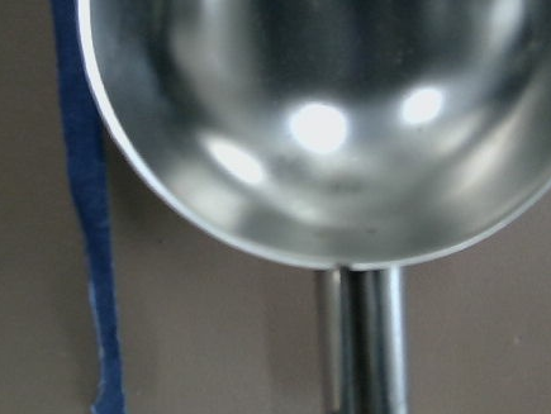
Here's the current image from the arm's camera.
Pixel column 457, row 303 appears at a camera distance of 175 mm.
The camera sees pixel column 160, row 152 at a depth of 115 mm.
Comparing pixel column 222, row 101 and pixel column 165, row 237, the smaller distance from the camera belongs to pixel column 222, row 101.
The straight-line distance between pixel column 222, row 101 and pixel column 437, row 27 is 53 mm.
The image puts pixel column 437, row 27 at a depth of 134 mm.
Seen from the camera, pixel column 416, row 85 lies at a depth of 134 mm.
